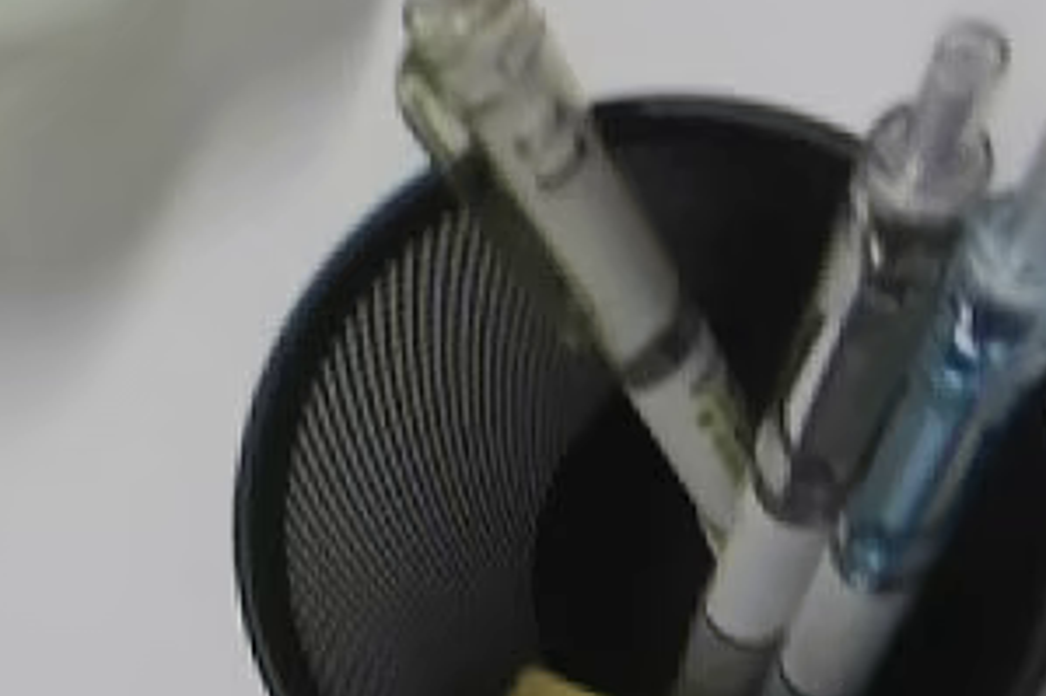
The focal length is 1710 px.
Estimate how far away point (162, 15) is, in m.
0.28
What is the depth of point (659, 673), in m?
0.25
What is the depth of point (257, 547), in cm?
17.5
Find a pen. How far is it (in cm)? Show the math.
Pixel: (488, 89)
Edges: (495, 234), (616, 169)
Apparent span = sqrt((616 - 495)^2 + (234 - 169)^2) = 137 px
Physical span: about 1.3 cm
Distance from the camera = focal length * physical span / apparent span = 1710 * 1.3 / 137 = 16.2 cm
